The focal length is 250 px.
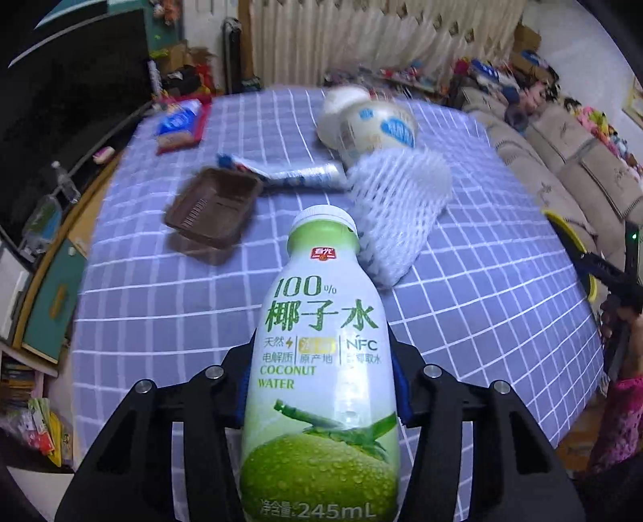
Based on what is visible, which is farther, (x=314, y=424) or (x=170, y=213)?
(x=170, y=213)

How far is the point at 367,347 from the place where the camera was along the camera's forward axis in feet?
0.244

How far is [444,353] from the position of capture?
14.9cm

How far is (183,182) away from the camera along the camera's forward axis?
0.219 m

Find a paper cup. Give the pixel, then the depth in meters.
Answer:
(370, 125), 0.192 meters

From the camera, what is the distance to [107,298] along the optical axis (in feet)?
0.470

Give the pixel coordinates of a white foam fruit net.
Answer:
(402,209)

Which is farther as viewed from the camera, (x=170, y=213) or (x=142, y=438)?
(x=170, y=213)

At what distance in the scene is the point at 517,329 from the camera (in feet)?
0.527

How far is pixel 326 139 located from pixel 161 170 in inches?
7.75

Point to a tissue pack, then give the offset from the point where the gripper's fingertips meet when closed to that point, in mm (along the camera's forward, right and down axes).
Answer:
[179,121], offset (113, -181, -222)

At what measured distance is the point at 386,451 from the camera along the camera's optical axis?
0.171ft

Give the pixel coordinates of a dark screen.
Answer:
(80, 100)

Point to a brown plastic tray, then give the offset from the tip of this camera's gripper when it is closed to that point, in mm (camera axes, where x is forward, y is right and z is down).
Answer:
(213,209), offset (63, -89, -82)

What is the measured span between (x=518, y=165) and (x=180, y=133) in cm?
159.9

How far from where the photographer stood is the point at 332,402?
2.37 inches

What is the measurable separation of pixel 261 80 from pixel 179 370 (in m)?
2.860

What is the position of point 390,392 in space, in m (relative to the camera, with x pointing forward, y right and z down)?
(0.068, 0.022, 0.040)

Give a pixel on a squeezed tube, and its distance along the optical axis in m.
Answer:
(297, 173), 0.203 m

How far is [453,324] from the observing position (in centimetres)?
16.2

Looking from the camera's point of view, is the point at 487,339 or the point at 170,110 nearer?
the point at 487,339

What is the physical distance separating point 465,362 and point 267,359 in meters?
0.149

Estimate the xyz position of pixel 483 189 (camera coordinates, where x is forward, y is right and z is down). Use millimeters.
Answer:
(261, 216, -99)
